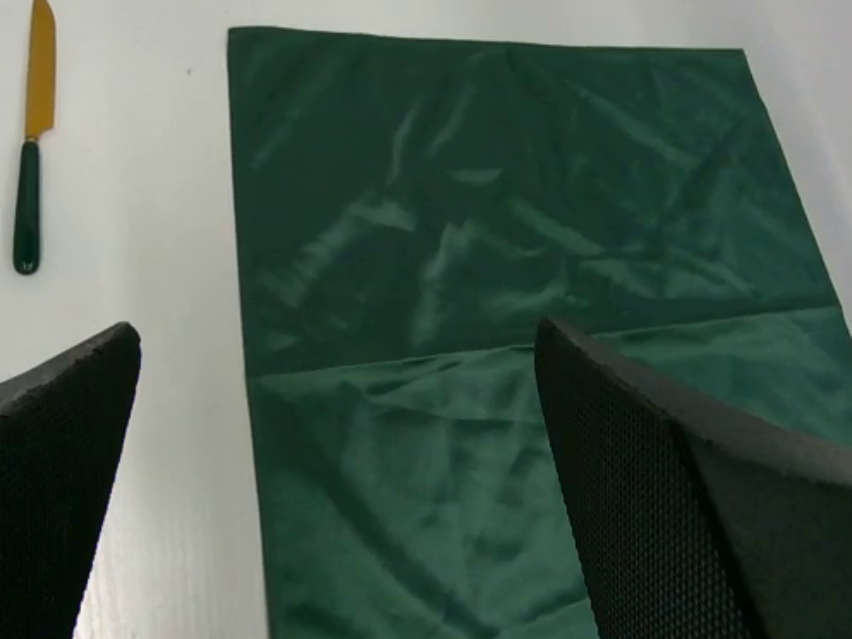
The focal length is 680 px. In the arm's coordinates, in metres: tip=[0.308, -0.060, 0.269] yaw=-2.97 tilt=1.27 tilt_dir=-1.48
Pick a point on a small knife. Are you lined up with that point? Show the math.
Small knife: pixel (33, 134)
Spot straight below the gripper: (221, 437)
Error right in the picture ≈ -0.126 m
Error up in the picture ≈ 0.175 m
Picture right, in the arm's axes = (cos(yaw), sin(yaw)) = (cos(-2.97), sin(-2.97)) = (-0.985, -0.171)
Picture up, in the arm's axes = (-sin(yaw), cos(yaw)) = (0.171, -0.985)
Move = error right × picture right + error up × picture up = -0.126 × (-0.985, -0.171) + 0.175 × (0.171, -0.985) = (0.154, -0.151) m
Target = tip + move = (0.308, -0.060) + (0.154, -0.151) = (0.462, -0.211) m
Length of the move = √(0.154² + (-0.151)²) = 0.216 m
Lined up (within 0.02 m)? 0.216 ≥ 0.02, so no
